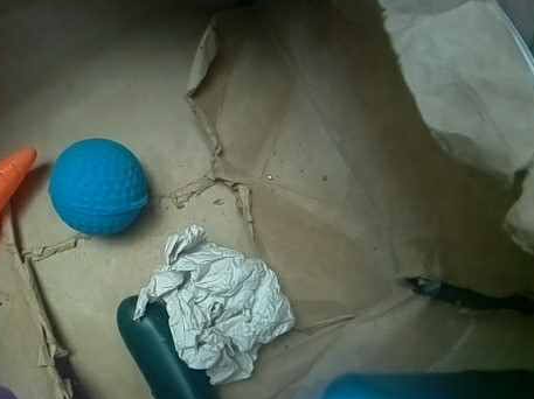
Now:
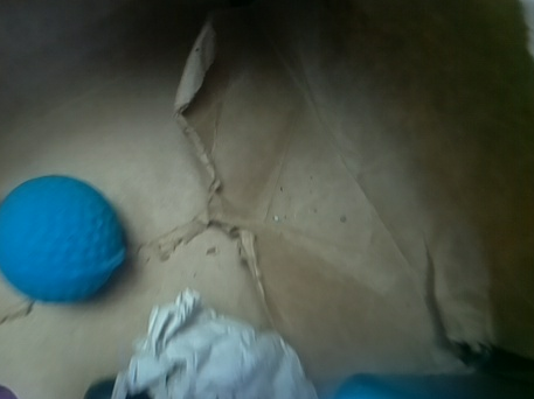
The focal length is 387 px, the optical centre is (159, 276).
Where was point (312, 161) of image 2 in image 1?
[300, 130]
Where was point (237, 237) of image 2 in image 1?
[236, 191]
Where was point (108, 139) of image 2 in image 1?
[138, 112]
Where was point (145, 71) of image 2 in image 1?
[168, 58]
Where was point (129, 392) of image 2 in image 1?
[149, 298]
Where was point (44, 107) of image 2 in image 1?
[89, 87]
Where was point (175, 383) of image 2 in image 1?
[183, 290]
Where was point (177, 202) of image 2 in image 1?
[191, 162]
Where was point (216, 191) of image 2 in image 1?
[218, 155]
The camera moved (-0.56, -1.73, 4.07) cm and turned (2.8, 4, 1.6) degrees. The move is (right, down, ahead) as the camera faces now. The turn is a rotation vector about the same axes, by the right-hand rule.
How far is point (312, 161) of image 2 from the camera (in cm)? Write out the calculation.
In image 1: (300, 130)
Lens distortion: small
Corrected for the turn = (300, 130) rotated by (-2.8, -4, -1.6) degrees = (264, 151)
Disparity in x = 264 - 312 = -48 px
Pixels from centre = 264 - 159 = 105 px
Depth = (focal length * move right - pixels from centre * move ahead) / disparity = (387 * (-0.56) - 105 * 4.07) / (-48) = (-216.72 - 427.35) / (-48) = -644.07 / (-48) = 13.4 cm
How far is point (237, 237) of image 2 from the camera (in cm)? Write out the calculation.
In image 1: (236, 191)
Lens distortion: small
Corrected for the turn = (236, 191) rotated by (-2.8, -4, -1.6) degrees = (206, 210)
Disparity in x = 206 - 237 = -31 px
Pixels from centre = 206 - 159 = 47 px
Depth = (focal length * move right - pixels from centre * move ahead) / disparity = (387 * (-0.56) - 47 * 4.07) / (-31) = (-216.72 - 191.29) / (-31) = -408.01 / (-31) = 13.2 cm
